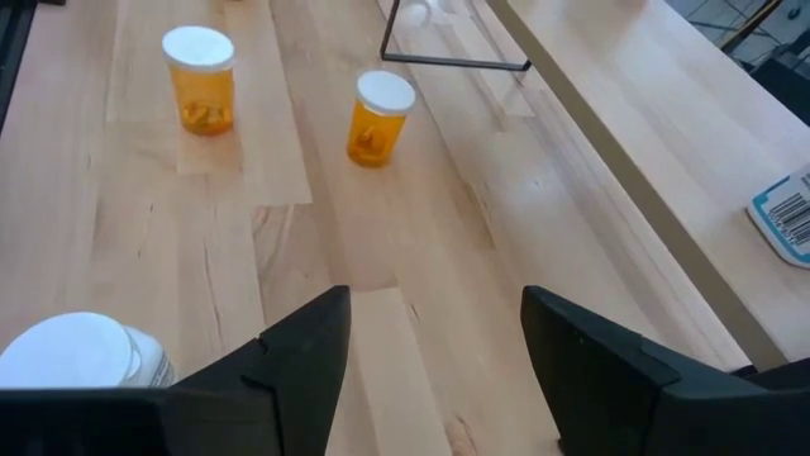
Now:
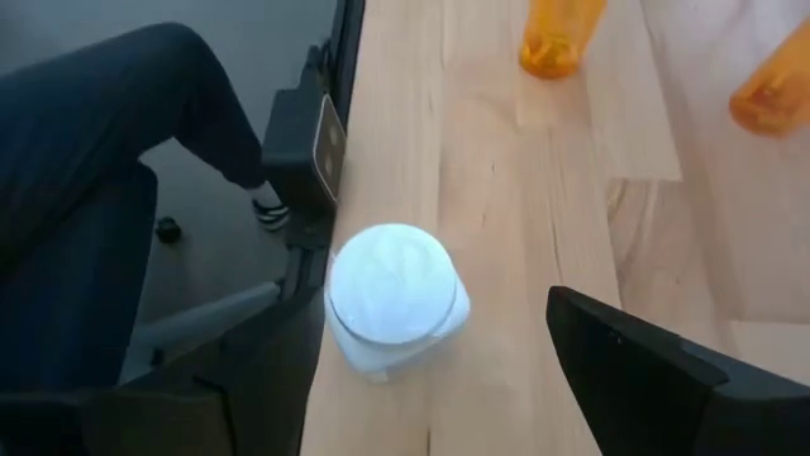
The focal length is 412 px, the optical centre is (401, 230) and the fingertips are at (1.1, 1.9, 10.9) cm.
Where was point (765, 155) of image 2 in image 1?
[370, 180]
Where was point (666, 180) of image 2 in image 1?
[300, 203]
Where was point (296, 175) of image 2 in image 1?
out of view
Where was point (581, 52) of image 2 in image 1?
[231, 114]
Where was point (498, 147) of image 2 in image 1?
[157, 192]
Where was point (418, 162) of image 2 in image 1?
[72, 212]
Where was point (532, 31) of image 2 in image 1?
[180, 97]
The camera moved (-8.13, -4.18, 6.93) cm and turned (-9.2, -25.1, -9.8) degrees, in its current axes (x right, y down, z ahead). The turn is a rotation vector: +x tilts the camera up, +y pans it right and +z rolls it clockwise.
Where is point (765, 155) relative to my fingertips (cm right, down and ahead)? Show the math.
Match in image 1: (370, 180)
Lens distortion: small
Without the rotation = (370, 180) rotated by (9.2, 25.1, 9.8) degrees = (576, 115)
Disparity in x = 576 - 765 = -189 px
Pixels from centre = 576 - 401 = 175 px
Depth = (focal length × move right - pixels from centre × move ahead) / disparity = (412 × (-8.13) - 175 × 6.93) / (-189) = (-3349.56 - 1212.75) / (-189) = -4562.31 / (-189) = 24.1 cm
Right of the camera ≈ 21.6 cm
Down from the camera ≈ -4.5 cm
Offset = (right, down, depth) - fingertips = (21.6, -4.5, 24.1) - (1.1, 1.9, 10.9) = (20.5, -6.4, 13.2) cm
Between the fingers? no
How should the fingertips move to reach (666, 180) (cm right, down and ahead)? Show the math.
Match in image 1: (300, 203)
Lens distortion: small
Without the rotation = (300, 203) rotated by (9.2, 25.1, 9.8) degrees = (495, 133)
Disparity in x = 495 - 666 = -171 px
Pixels from centre = 495 - 401 = 94 px
Depth = (focal length × move right - pixels from centre × move ahead) / disparity = (412 × (-8.13) - 94 × 6.93) / (-171) = (-3349.56 - 651.42) / (-171) = -4000.98 / (-171) = 23.4 cm
Right of the camera ≈ 15.2 cm
Down from the camera ≈ -2.9 cm
Offset = (right, down, depth) - fingertips = (15.2, -2.9, 23.4) - (1.1, 1.9, 10.9) = (14.1, -4.8, 12.5) cm
Between the fingers? no
